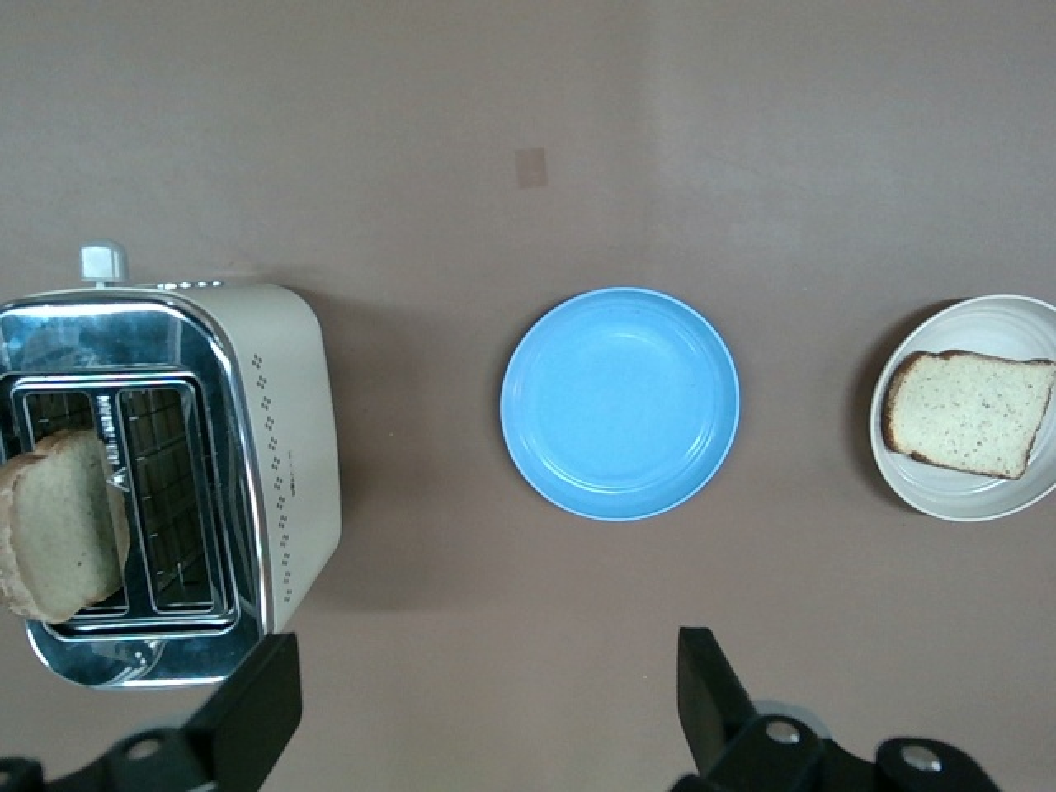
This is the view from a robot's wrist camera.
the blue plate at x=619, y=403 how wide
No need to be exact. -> Approx. 0.20 m
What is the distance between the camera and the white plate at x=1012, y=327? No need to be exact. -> Approx. 0.54 m
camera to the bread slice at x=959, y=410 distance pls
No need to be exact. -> Approx. 0.54 m
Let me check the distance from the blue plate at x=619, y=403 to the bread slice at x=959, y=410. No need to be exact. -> Approx. 0.29 m
